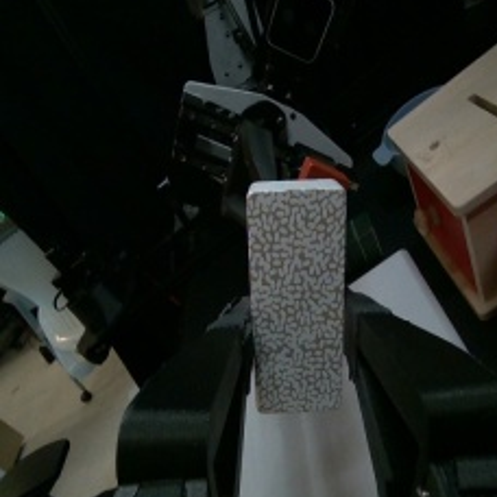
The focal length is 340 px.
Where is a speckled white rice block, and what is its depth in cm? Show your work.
Pixel: (295, 227)
Endpoints: (251, 296), (343, 296)
Apparent size = 343 - 251 = 92 px
Physical size ~ 3.4 cm
Depth = focal length * physical size / apparent size = 340 * 3.4 / 92 = 12.6 cm
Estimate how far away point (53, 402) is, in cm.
312.8
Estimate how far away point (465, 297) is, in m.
0.323
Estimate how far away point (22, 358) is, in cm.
442.6
